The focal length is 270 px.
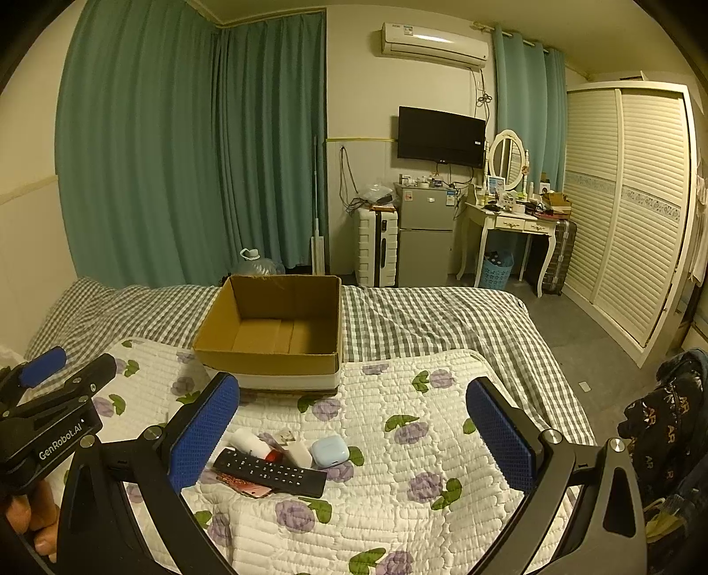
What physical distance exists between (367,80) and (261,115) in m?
0.89

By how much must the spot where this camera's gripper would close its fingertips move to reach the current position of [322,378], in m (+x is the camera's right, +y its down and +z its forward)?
(-0.047, 0.084, 0.257)

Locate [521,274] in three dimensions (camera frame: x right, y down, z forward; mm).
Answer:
(1589, -212, 2233)

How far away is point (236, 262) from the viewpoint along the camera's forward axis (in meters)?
2.28

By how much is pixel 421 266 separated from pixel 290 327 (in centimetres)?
157.5

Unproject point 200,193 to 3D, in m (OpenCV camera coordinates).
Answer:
(-1.129, -0.761, 1.681)

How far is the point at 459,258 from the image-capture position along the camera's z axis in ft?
7.38

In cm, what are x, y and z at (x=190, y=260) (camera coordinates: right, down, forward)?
(-110.8, -24.5, 160.6)

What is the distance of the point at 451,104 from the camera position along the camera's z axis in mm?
1701

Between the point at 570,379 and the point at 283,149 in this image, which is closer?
the point at 570,379

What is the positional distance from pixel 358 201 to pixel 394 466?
2026mm

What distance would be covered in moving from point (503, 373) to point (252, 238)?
2.27 m

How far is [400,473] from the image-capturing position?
29.8 cm

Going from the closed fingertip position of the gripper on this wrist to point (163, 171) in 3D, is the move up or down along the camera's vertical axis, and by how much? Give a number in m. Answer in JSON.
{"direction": "up", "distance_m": 0.771}

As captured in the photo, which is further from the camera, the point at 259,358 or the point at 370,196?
the point at 370,196

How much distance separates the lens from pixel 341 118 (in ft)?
5.93

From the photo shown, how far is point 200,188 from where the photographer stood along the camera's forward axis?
65.42 inches

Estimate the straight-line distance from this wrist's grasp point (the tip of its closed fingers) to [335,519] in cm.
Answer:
23.8

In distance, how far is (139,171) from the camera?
98.4 centimetres

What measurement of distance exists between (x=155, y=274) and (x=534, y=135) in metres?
3.02

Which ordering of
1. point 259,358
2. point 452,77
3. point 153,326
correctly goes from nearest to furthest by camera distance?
point 259,358
point 153,326
point 452,77

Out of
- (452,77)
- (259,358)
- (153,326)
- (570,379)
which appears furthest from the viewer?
(452,77)

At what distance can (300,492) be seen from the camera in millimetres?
266

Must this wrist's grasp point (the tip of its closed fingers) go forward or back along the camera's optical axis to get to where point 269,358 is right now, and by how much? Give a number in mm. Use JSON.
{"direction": "forward", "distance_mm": 224}

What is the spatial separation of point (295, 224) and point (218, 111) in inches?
48.94

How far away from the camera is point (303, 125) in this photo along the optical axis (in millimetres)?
1845

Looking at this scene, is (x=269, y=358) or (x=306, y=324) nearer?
(x=269, y=358)
